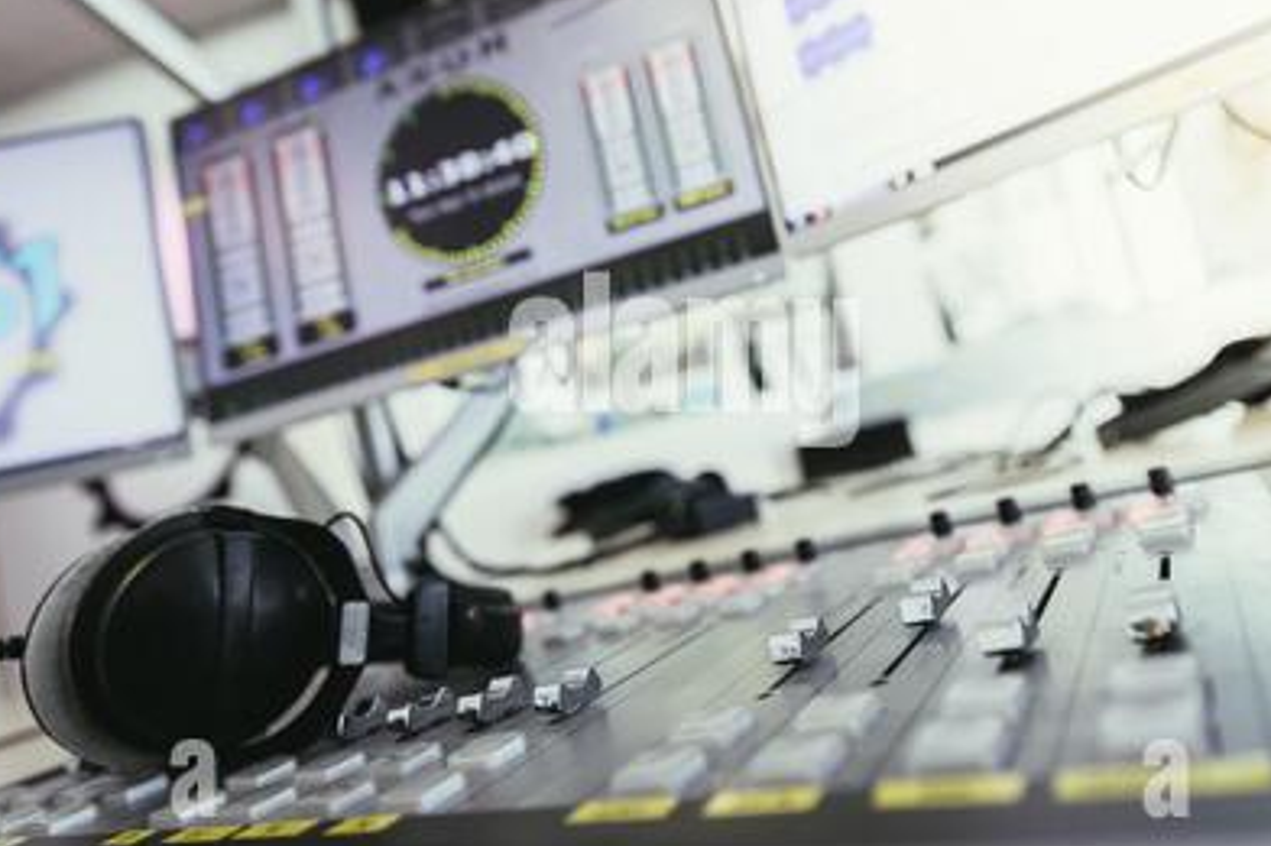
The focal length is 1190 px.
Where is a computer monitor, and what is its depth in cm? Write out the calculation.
Pixel: (468, 183)
Endpoints: (202, 312), (727, 53)
Apparent span = √((727 - 202)² + (312 - 53)²) = 585 px
True span ≈ 50.0 cm
Depth = focal length · true span / apparent span = 1190 · 50.0 / 585 = 101.7 cm
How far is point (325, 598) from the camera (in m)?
0.668
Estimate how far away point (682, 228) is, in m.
0.954
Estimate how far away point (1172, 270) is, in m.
1.416
